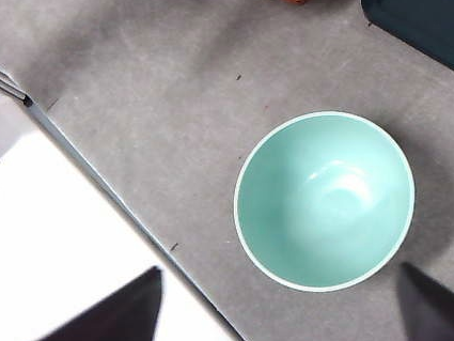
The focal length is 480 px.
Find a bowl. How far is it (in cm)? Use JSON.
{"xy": [324, 201], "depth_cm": 36.5}
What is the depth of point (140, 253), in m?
0.408
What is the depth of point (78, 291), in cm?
41.7
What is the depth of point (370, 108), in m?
0.381
